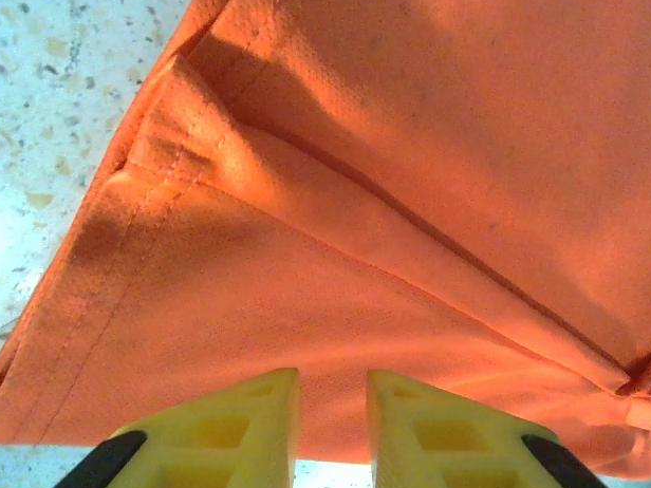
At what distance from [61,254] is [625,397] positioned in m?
0.367

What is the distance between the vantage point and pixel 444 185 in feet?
0.501

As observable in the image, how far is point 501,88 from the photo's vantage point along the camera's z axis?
146mm

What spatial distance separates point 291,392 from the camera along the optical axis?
0.257ft

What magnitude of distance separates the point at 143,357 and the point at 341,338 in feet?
0.228

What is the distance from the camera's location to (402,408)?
7.1cm

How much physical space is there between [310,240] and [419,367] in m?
0.091

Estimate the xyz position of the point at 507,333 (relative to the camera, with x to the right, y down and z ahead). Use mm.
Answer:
(89, 44, 201)

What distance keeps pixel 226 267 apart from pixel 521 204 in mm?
128

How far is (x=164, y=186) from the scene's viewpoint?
0.105 m

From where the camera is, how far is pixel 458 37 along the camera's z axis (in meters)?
0.129

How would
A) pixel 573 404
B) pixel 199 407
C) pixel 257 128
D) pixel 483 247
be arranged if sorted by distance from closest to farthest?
pixel 199 407, pixel 257 128, pixel 483 247, pixel 573 404

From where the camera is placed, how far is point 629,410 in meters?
0.321

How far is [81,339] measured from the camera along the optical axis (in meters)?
0.115

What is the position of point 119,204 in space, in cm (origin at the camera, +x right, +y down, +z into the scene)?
(-5.2, -1.0, 10.3)

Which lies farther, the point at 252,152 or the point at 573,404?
the point at 573,404

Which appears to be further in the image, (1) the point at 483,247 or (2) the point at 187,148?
(1) the point at 483,247

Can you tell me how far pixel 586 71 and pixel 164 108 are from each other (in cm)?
16.0

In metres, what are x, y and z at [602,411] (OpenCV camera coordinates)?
(0.209, 0.126, 0.307)

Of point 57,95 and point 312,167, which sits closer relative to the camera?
point 57,95

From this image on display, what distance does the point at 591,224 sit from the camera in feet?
0.682

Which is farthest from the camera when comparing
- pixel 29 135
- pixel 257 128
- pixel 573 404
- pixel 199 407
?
pixel 573 404

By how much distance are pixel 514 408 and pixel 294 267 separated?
19.2 cm
